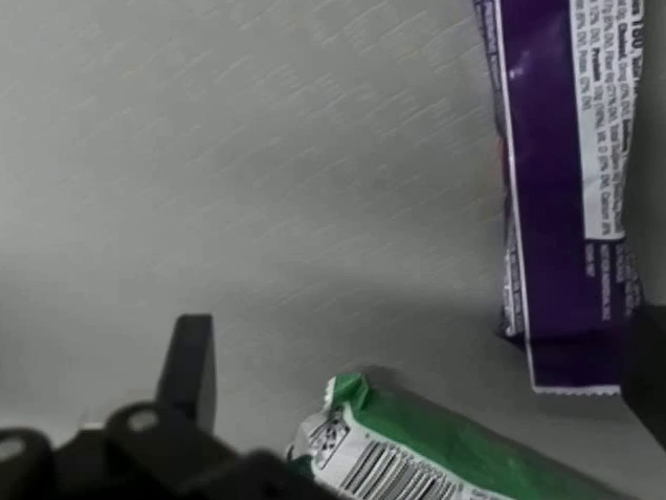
Seen from the camera, the green bar at pixel (x=442, y=452) lies at a depth of 25.7 cm.
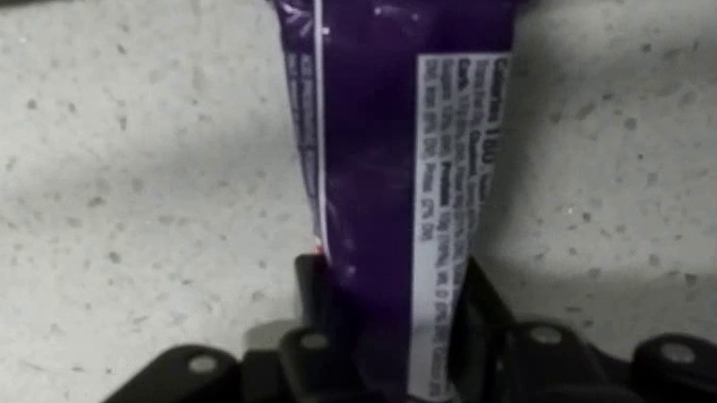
Seen from the camera, the purple-wrapped bar at pixel (x=378, y=147) lies at a depth of 14.1 cm.
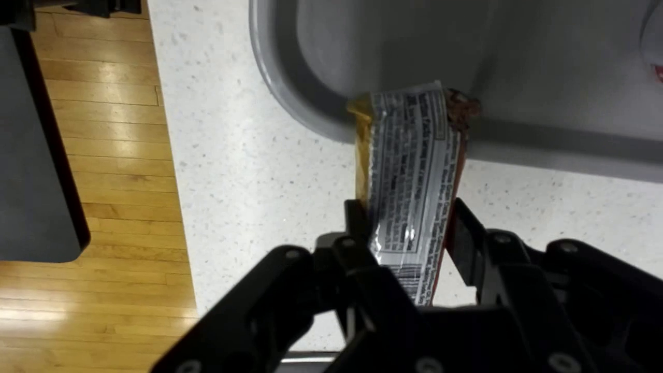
Seen from the camera, the flat yellow-orange wrapped bar at pixel (x=408, y=176) lies at a depth of 14.2 cm.
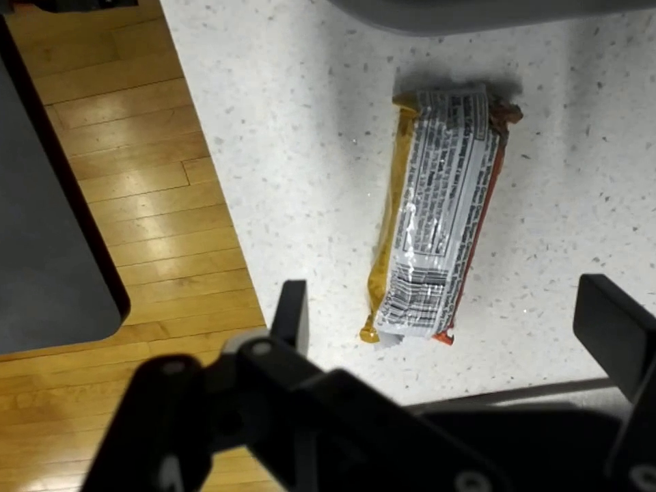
Seen from the camera, the surface at (x=48, y=408) lies at a depth of 156.0 cm.
